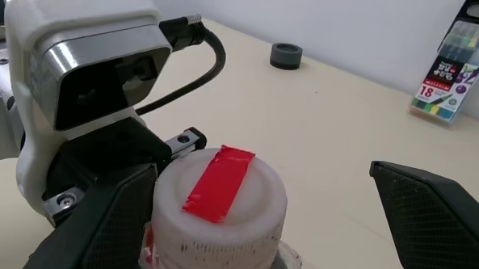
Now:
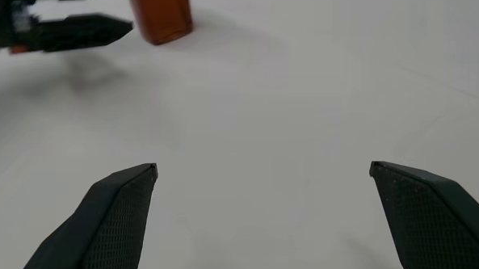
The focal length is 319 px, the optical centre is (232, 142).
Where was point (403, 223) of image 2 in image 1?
on the gripper
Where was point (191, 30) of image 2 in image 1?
hidden
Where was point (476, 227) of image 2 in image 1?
on the gripper
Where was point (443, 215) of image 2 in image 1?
on the gripper
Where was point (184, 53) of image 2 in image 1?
hidden
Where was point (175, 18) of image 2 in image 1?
hidden
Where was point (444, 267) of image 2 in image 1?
on the gripper
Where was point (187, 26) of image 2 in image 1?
hidden
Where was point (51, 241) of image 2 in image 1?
on the gripper
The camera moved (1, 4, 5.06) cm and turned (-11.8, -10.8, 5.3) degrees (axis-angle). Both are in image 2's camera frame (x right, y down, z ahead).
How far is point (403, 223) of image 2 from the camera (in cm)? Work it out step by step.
In image 1: it moves with the camera, so can't triangulate
Depth by eye ≈ 8.3 cm
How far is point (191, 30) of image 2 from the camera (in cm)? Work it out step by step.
In image 1: hidden, so can't triangulate
Depth by eye ≈ 36.4 cm
